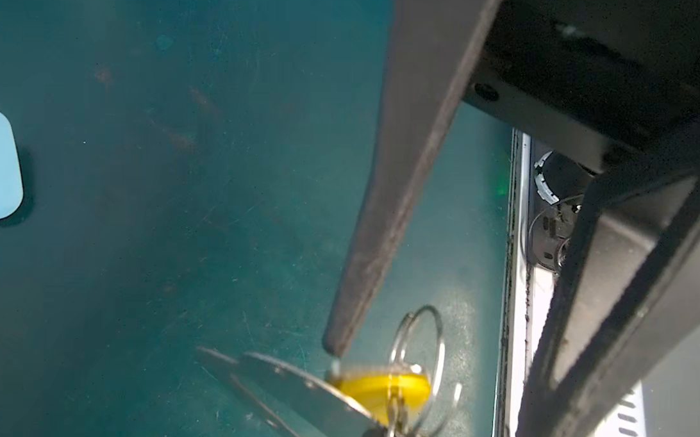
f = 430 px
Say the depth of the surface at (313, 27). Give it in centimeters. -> ~51 centimeters
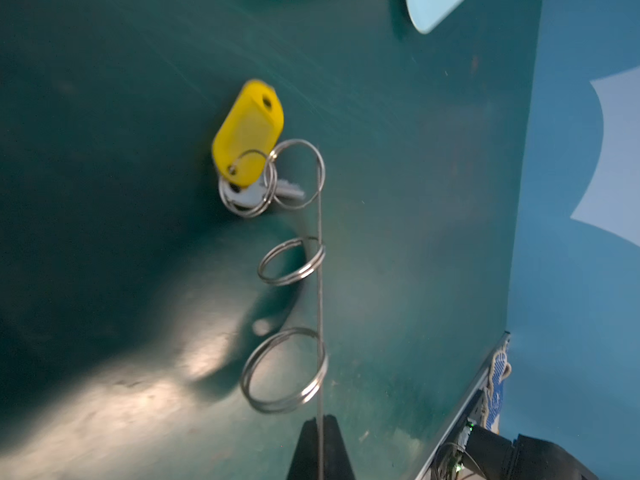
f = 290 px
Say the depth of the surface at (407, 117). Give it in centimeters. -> ~23 centimeters
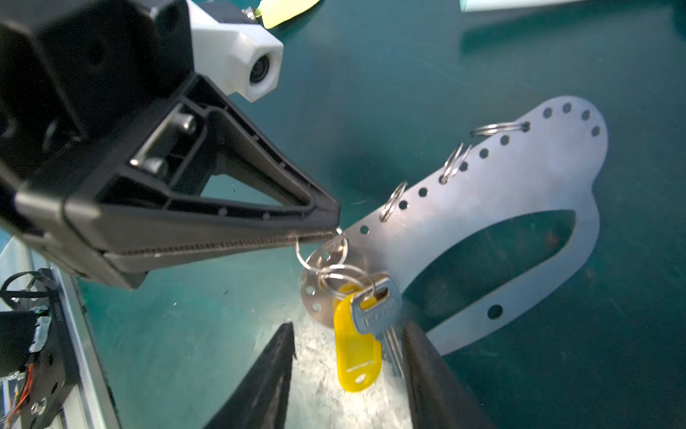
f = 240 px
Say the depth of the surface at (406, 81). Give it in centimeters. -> ~19 centimeters
